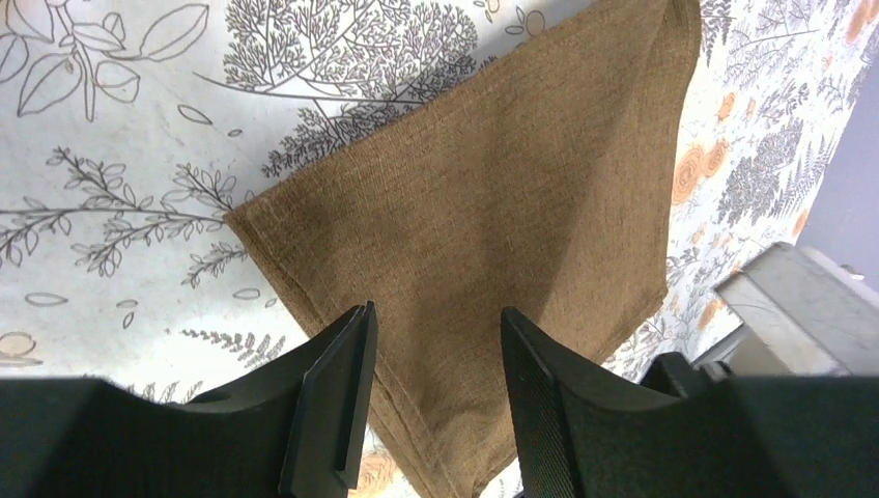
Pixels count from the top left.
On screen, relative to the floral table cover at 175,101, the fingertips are lower.
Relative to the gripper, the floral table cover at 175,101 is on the left.
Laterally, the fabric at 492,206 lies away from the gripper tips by 1 inch to the right.
